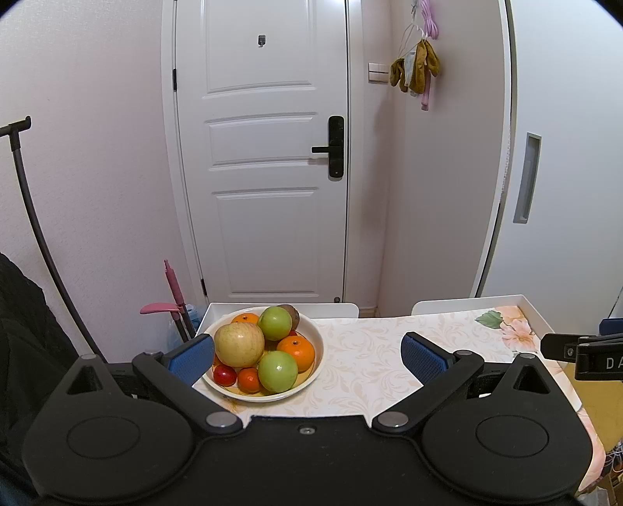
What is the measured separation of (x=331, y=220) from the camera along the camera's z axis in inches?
52.64

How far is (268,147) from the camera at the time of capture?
117.1 centimetres

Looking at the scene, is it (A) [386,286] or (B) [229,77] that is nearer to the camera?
(B) [229,77]

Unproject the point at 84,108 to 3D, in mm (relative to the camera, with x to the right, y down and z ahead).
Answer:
(-654, -475, 555)

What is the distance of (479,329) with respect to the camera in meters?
0.481

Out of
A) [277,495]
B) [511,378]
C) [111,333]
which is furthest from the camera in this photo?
[111,333]

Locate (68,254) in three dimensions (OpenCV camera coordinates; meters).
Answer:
(-0.646, -0.044, 0.586)

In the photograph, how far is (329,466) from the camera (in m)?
0.047

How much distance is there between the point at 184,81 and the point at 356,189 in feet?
3.069

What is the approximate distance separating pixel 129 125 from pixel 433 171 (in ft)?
3.444

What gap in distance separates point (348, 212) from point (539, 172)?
0.924 m

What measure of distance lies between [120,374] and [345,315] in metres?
0.456

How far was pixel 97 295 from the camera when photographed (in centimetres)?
71.4

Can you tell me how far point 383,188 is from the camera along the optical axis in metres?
1.253

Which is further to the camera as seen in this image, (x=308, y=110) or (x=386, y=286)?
(x=386, y=286)

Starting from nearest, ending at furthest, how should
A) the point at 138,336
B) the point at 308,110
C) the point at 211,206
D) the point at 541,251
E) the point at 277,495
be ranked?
1. the point at 277,495
2. the point at 541,251
3. the point at 138,336
4. the point at 308,110
5. the point at 211,206

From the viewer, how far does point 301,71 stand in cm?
100.8

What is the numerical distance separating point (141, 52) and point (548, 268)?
155.1 cm

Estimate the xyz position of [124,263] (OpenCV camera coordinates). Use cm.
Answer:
(-64.3, -2.6, 87.1)

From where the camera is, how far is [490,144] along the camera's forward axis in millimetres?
458

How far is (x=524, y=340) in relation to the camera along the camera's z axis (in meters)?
0.438

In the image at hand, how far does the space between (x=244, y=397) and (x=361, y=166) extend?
1109mm

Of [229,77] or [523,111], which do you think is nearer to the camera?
[523,111]
